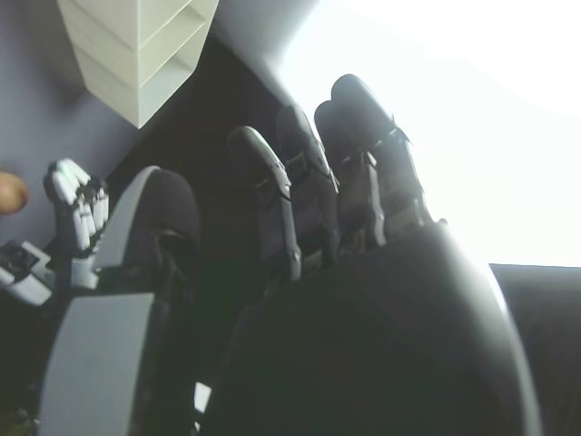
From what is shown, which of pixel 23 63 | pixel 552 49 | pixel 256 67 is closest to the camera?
pixel 23 63

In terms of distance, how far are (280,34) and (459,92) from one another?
308mm

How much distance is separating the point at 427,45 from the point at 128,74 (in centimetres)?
38.9

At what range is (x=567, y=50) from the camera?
355 millimetres

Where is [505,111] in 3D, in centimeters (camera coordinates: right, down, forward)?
(29.1, -18.1, 44.5)

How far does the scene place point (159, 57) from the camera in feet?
0.980

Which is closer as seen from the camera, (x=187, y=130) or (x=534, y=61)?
(x=534, y=61)

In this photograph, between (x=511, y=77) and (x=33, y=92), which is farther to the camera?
(x=511, y=77)

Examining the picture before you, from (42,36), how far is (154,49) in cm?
9.3

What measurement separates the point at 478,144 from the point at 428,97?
0.387 ft

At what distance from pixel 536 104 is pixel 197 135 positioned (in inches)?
26.65

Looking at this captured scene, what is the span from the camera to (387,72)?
1.577 ft

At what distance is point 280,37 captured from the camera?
1.681 feet

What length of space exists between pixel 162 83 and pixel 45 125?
0.141 m

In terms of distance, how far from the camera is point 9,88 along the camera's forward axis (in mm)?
237

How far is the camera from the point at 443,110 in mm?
487

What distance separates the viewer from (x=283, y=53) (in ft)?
1.744

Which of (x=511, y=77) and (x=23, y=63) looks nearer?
(x=23, y=63)

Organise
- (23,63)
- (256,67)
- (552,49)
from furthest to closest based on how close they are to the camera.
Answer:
1. (256,67)
2. (552,49)
3. (23,63)

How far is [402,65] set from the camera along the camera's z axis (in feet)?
1.521

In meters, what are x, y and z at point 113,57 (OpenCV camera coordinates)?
(-0.166, -0.147, 0.248)

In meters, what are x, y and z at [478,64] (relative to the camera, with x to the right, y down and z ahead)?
(0.235, -0.235, 0.415)

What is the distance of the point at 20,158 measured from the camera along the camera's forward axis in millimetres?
325
